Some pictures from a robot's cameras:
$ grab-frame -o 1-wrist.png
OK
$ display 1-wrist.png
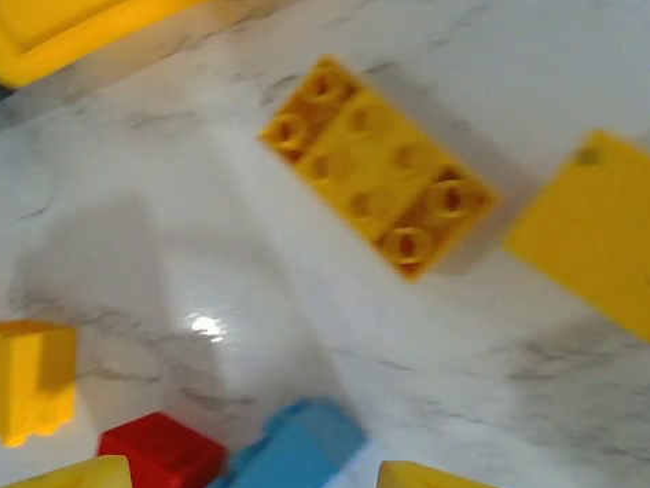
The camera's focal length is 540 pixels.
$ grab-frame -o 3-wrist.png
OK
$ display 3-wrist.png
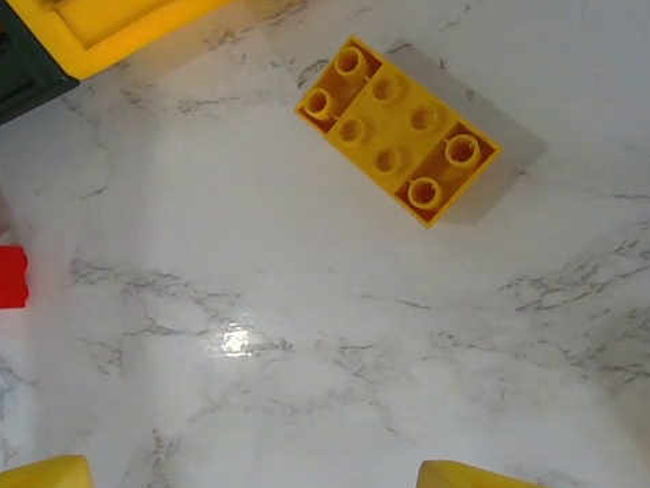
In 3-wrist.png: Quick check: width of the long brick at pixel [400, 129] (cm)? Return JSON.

{"estimate_cm": 3.1}

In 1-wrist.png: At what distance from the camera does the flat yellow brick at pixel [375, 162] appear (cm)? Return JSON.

{"estimate_cm": 14.6}

